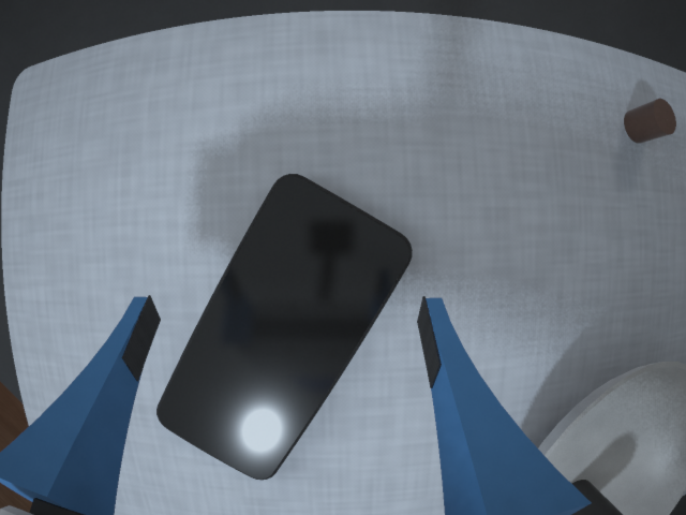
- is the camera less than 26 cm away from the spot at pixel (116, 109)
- Yep.
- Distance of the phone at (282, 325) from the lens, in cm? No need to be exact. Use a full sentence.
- The z-distance from the camera to the phone at (282, 325) is 18 cm.
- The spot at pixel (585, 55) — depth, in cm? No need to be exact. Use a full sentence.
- Relative to the camera, the spot at pixel (585, 55) sits at a depth of 19 cm.
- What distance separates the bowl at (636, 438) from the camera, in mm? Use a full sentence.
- The bowl at (636, 438) lies at roughly 199 mm from the camera.
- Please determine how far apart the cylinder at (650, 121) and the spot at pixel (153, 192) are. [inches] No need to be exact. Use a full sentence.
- A string stretched from the cylinder at (650, 121) to the spot at pixel (153, 192) would measure 11 in.
